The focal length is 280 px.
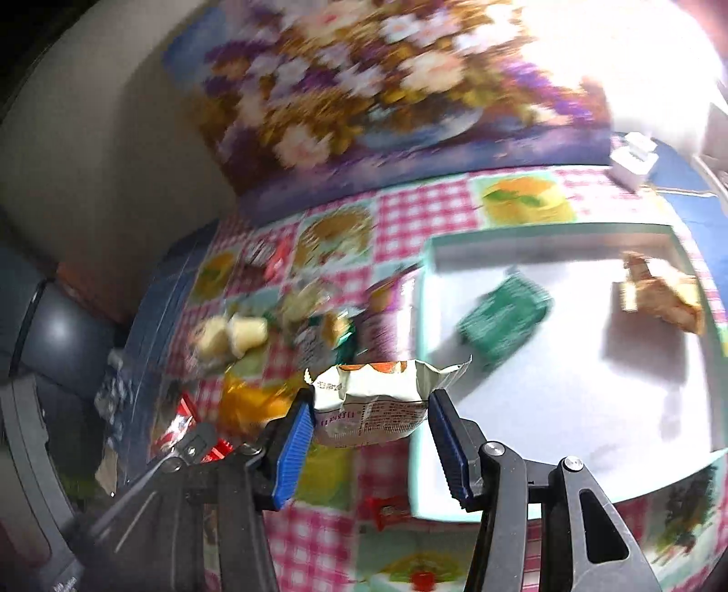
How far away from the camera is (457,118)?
0.866ft

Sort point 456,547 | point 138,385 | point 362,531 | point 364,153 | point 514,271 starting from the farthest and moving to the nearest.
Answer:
point 138,385 → point 364,153 → point 514,271 → point 362,531 → point 456,547

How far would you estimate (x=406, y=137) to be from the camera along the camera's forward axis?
0.298 m

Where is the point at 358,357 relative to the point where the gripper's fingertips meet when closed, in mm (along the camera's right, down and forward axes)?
(-10, -7, 95)

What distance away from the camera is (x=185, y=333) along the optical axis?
1.289 ft

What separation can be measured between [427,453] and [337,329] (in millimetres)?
121

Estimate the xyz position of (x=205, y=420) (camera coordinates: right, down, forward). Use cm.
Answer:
(-20.5, 12.4, 29.2)

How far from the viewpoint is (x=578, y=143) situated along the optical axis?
0.233m

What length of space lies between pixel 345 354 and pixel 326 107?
30.8 centimetres

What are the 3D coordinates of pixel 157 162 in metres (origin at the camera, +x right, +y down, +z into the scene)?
(-0.484, -0.364, 0.425)

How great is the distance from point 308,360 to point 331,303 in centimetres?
7.8

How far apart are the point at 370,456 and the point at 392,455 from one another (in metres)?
0.019

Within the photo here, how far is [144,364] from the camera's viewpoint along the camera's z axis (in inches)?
16.57

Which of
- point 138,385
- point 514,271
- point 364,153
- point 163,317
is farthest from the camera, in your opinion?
point 163,317

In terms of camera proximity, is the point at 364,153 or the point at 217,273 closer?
the point at 364,153

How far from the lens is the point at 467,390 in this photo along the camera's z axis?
0.660 feet

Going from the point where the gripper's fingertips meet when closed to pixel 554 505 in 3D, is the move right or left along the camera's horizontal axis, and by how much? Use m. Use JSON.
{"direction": "right", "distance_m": 0.053}

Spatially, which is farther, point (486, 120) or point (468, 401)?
point (486, 120)

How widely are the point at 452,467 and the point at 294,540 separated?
0.211m

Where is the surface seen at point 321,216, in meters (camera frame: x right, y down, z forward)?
(-0.069, -0.151, 0.382)

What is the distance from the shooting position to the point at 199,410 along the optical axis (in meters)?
0.303

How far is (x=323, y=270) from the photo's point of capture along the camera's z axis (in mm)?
324

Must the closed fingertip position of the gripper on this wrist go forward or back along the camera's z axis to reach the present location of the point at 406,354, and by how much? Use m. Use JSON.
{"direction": "forward", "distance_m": 0.069}

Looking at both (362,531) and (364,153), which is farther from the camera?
(364,153)

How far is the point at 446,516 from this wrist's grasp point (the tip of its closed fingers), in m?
0.104

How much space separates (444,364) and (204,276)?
1.479 feet

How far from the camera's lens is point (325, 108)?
0.921ft
